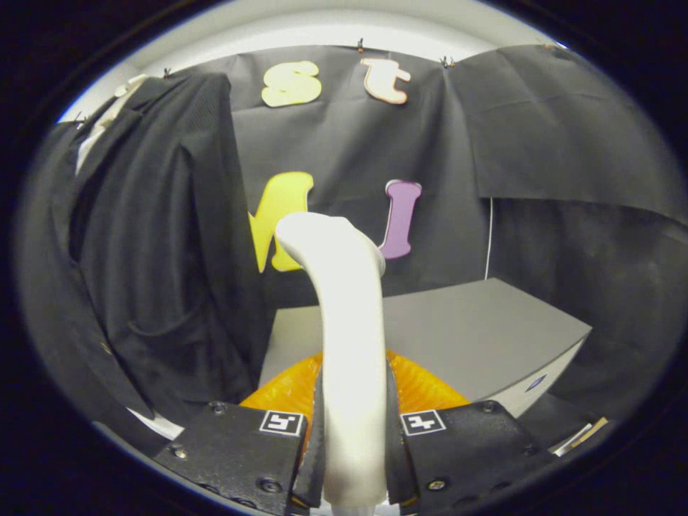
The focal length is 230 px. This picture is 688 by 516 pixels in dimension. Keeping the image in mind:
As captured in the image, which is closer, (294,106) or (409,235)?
(294,106)

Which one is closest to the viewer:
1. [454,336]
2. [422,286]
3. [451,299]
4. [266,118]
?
[454,336]

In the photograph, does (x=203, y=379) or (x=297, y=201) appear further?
(x=297, y=201)

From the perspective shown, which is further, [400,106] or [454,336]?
[400,106]

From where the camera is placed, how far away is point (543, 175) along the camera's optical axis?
42.6cm

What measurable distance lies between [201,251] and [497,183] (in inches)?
32.94

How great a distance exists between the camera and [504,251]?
28.55 inches

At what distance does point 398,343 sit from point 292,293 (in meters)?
0.445

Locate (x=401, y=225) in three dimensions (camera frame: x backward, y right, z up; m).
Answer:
(-0.793, 0.203, 0.133)

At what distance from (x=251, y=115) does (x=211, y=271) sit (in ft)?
2.101

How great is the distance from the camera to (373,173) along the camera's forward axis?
69.9 cm

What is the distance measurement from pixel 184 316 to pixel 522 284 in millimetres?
932

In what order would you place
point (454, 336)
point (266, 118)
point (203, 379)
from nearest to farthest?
point (203, 379), point (454, 336), point (266, 118)

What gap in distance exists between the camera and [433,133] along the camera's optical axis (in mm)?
703

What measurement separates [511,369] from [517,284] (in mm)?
634

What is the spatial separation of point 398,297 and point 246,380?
37.7 cm

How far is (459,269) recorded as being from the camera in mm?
850

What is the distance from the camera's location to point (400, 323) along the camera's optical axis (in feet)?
1.284

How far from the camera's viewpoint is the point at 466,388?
0.201 metres

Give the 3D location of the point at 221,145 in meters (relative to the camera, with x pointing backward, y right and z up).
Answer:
(-0.206, -0.143, 0.147)

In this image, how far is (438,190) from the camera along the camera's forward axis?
2.560ft

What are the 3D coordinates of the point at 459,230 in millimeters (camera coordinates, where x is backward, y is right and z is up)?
(-804, 439, 124)

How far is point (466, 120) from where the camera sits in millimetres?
642
